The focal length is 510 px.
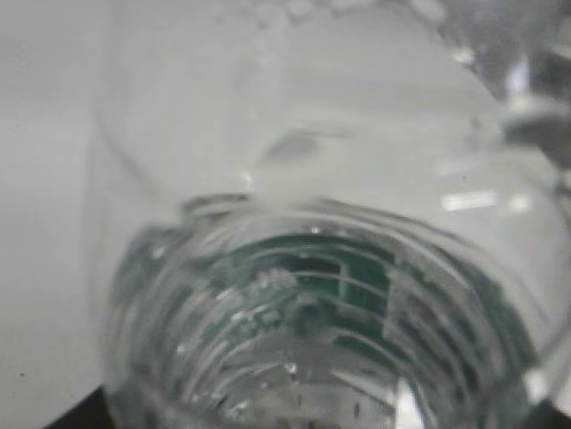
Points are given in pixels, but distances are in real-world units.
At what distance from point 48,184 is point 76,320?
0.09 m

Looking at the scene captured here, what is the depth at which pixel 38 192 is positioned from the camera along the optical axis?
239 millimetres

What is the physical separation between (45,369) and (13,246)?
0.210 feet

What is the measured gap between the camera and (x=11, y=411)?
155 mm

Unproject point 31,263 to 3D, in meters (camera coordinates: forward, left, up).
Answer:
(0.204, 0.100, -0.019)

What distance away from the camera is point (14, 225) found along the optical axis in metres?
0.22

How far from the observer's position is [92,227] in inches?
8.92

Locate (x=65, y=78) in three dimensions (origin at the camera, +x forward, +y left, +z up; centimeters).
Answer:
(33.2, 14.2, 8.8)

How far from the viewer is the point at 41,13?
41.6 cm

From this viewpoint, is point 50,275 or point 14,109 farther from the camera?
point 14,109

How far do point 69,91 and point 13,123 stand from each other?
0.147ft

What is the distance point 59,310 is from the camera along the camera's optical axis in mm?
188

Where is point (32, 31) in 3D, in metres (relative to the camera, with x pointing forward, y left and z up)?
(0.385, 0.189, 0.137)

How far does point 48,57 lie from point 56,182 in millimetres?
151

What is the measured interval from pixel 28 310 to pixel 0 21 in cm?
29.8

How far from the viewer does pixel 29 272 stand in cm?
20.0

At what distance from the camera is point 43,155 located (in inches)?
10.34

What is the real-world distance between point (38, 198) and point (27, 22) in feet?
0.76

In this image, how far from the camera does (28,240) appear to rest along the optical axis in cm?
21.4
